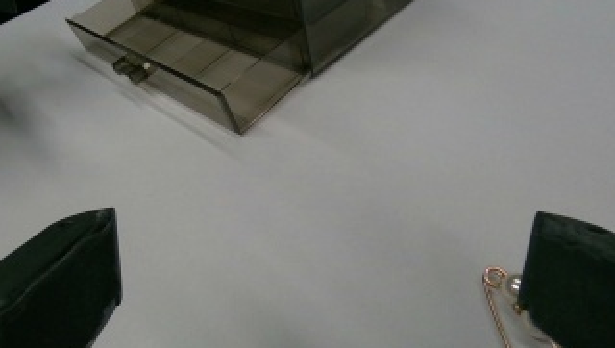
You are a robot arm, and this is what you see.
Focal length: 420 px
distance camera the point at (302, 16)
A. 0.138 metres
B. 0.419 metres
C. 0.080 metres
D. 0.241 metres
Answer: D.
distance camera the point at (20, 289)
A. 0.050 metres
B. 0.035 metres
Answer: A.
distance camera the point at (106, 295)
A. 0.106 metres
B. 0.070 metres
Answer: B.
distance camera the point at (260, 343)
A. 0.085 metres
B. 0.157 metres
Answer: B.
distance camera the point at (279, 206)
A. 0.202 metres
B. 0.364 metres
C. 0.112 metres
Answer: A.
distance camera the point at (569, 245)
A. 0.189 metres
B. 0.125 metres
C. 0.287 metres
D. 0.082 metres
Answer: D.
